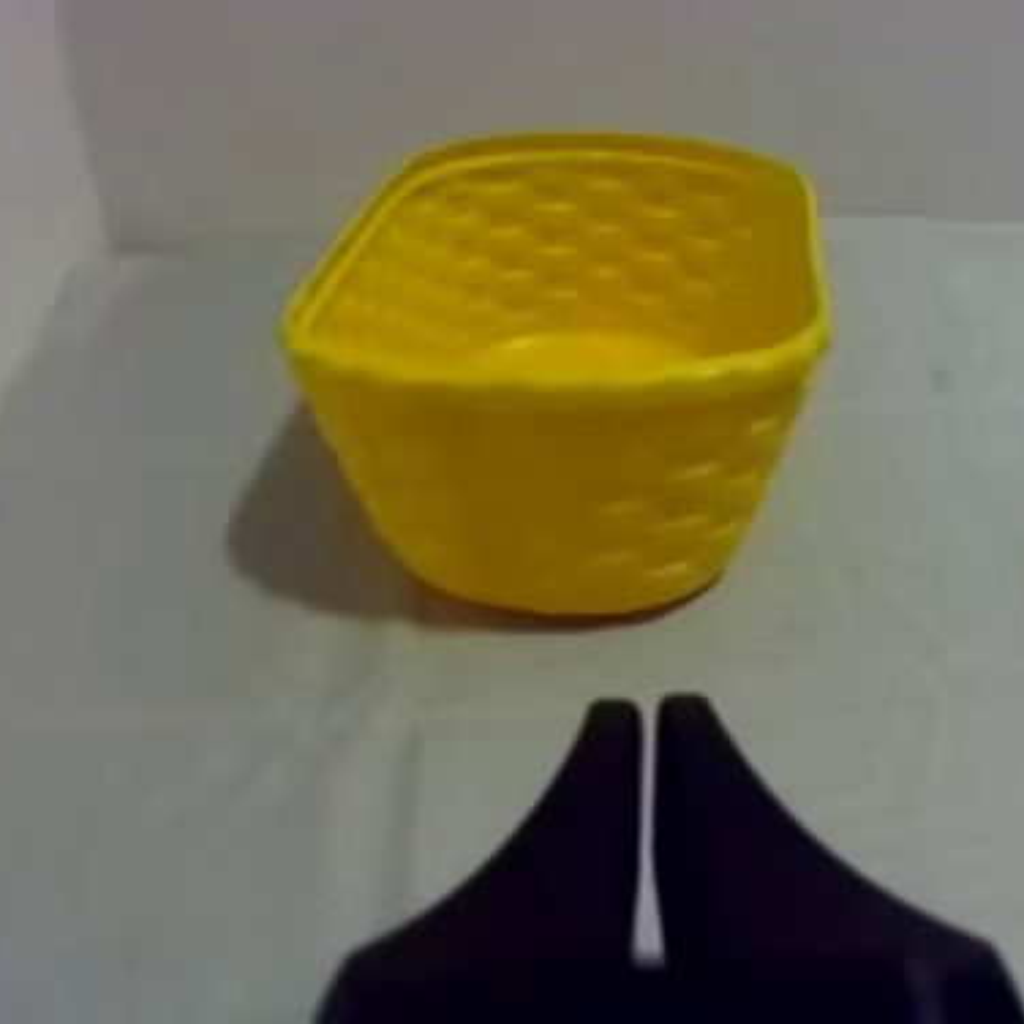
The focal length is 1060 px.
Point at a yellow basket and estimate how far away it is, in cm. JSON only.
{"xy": [554, 317], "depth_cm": 54.0}
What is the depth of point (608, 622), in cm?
39.6
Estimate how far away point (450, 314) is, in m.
0.51
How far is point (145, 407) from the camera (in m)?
0.52
